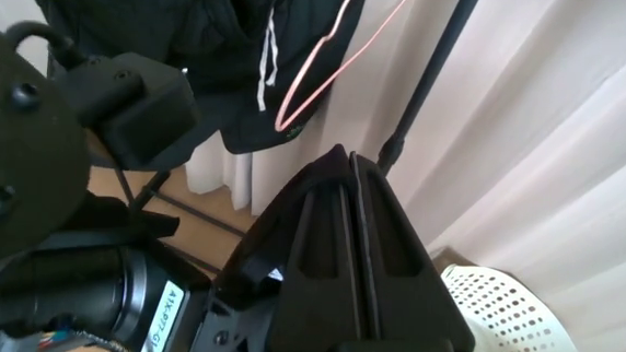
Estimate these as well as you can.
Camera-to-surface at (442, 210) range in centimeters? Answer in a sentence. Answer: The surface at (442, 210) has a depth from the camera of 96.9 centimetres.
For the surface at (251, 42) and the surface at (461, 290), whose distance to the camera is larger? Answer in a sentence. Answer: Looking at the surface at (251, 42) and the surface at (461, 290), the one further back is the surface at (461, 290).
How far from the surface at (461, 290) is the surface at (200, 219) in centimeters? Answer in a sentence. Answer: The direct distance between the surface at (200, 219) and the surface at (461, 290) works out to 98.0 centimetres.
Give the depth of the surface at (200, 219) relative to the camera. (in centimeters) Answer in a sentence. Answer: The photo places the surface at (200, 219) at a depth of 138.5 centimetres.
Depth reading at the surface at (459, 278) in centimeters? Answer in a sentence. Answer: The surface at (459, 278) appears at a camera distance of 111.4 centimetres.
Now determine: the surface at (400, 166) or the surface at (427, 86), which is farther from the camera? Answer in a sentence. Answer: For the surface at (400, 166) versus the surface at (427, 86), the deeper object is the surface at (400, 166).
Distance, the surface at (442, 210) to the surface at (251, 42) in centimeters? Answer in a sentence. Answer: The surface at (251, 42) lies at a distance from the surface at (442, 210) of about 68.5 centimetres.
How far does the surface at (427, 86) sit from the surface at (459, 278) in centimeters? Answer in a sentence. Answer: The actual distance between the surface at (459, 278) and the surface at (427, 86) is close to 82.2 centimetres.
